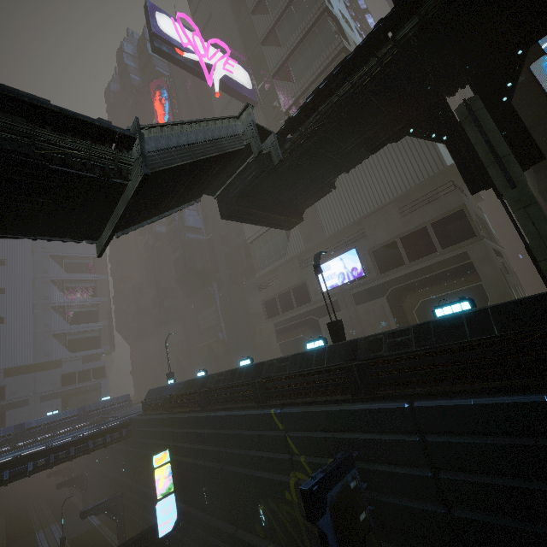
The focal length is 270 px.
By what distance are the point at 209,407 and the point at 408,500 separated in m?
12.3

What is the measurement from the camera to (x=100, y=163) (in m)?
7.47

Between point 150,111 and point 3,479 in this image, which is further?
point 150,111

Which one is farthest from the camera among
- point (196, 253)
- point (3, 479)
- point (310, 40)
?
point (196, 253)

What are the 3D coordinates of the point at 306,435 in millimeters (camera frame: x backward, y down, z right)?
(-11266, 6671, 1355)

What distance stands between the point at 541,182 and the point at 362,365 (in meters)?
15.8

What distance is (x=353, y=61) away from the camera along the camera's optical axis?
1040cm

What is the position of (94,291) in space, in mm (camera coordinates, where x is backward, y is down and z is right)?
(-65312, 4184, -42759)

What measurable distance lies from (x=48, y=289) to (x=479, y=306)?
2940 inches

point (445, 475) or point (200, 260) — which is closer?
point (445, 475)

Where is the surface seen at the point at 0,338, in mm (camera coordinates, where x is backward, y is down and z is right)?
(-51469, 12304, -51388)

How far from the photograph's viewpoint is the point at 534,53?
1441 cm

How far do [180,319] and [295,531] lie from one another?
4297 cm

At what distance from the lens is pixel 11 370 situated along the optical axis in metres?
53.1

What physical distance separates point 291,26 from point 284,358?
39.9 meters

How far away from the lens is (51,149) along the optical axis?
6.72m

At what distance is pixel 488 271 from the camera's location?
1906 cm

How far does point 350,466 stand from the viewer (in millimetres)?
9062

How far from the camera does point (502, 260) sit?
24219 millimetres

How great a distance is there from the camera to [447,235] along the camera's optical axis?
21.0m

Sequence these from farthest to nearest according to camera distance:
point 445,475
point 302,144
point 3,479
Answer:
point 3,479 > point 302,144 > point 445,475

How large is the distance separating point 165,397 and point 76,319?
171 ft

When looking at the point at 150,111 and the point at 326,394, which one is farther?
the point at 150,111
